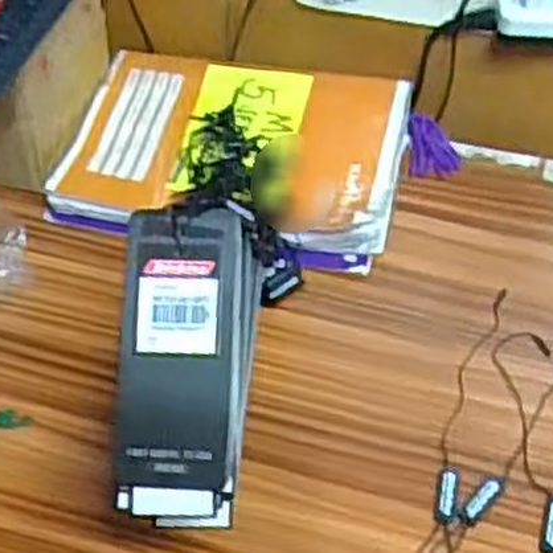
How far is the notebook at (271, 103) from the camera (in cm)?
61.5
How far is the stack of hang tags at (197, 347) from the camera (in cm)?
45.6
